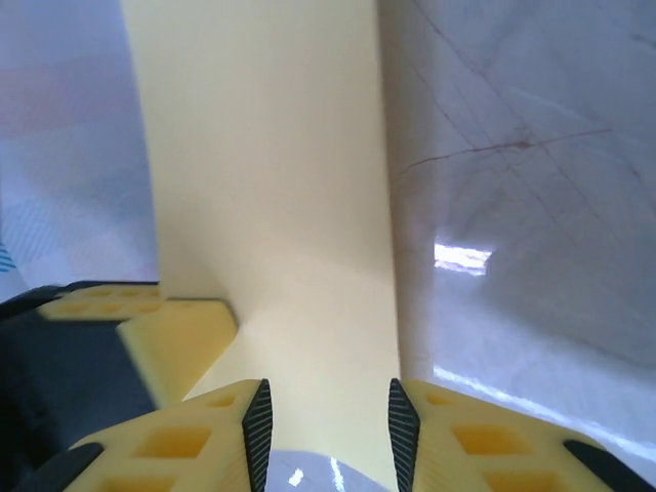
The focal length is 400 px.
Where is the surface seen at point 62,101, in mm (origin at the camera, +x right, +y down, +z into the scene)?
(-139, -77, 211)

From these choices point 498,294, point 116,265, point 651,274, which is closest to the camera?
point 651,274

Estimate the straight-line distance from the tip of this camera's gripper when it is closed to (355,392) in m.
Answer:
0.066

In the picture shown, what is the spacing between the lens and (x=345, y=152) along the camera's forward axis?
0.353ft

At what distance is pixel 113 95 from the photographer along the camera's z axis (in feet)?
0.570

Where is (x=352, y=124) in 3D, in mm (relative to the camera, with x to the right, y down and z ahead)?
(7, -31, 103)

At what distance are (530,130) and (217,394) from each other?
0.081m

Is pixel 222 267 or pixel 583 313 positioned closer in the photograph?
pixel 583 313

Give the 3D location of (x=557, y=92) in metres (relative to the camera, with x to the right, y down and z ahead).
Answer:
(0.042, -0.028, 0.072)

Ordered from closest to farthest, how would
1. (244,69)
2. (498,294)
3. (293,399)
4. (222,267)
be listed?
(498,294) < (244,69) < (222,267) < (293,399)

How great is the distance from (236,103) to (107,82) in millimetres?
84

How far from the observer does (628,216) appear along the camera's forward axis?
2.88 inches

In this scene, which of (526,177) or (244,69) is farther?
(244,69)

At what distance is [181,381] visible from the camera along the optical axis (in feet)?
0.441

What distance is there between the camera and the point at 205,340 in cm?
14.5

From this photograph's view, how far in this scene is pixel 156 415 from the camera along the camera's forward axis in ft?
0.237

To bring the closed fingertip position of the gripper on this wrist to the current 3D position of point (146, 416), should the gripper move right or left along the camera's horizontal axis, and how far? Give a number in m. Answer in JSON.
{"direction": "left", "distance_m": 0.033}

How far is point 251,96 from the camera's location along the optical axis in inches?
4.75

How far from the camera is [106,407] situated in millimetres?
128

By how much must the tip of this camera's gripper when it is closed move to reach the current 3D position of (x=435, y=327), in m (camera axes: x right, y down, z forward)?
(0.030, -0.012, 0.022)

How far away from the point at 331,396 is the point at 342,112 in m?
0.115

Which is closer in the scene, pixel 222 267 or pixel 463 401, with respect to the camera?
pixel 463 401

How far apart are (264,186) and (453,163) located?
0.066 metres

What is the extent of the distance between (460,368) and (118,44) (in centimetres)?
16.9

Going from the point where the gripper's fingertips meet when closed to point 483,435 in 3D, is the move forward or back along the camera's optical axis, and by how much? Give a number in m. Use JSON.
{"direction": "back", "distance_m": 0.022}

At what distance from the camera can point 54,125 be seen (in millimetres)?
233

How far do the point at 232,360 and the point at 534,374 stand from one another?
0.125 meters
